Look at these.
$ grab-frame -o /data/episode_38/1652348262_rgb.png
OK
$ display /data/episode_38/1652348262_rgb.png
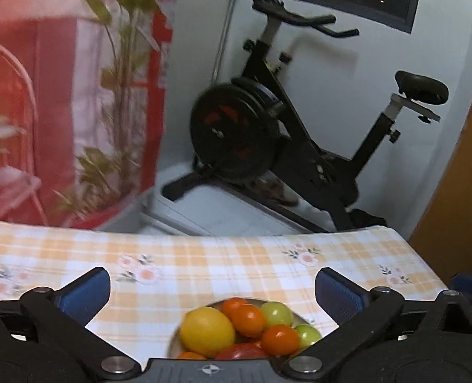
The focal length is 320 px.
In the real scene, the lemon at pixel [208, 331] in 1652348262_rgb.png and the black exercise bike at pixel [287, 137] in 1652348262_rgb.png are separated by 1115 millimeters, point to point.
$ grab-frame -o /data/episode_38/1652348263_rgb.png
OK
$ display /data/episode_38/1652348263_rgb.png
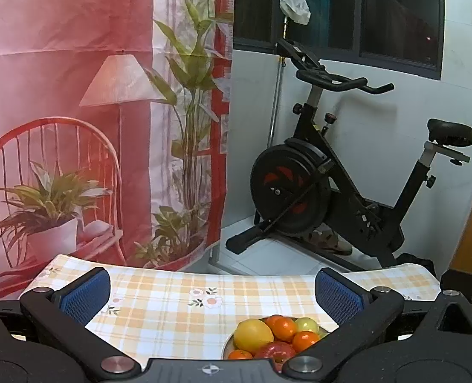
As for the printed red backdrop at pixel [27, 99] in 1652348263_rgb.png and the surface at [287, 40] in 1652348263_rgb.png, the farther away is the surface at [287, 40] in 1652348263_rgb.png.
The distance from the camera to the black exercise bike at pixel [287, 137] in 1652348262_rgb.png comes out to 1334 millimeters.
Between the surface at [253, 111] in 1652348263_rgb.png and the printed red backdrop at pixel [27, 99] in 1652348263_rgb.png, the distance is 1312 millimeters.
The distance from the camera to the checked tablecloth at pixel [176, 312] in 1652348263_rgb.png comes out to 540 millimeters.
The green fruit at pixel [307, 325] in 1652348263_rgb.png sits 467 millimeters from the camera.
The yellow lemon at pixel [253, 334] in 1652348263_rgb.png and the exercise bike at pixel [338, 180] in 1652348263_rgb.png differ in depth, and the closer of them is the yellow lemon.
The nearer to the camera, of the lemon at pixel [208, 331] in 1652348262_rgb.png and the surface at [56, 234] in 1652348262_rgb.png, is the lemon at pixel [208, 331] in 1652348262_rgb.png.
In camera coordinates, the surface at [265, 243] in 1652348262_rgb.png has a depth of 549 millimeters.
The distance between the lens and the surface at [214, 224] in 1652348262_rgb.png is 1369 millimeters.
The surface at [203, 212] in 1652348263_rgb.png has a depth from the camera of 1155 millimeters.
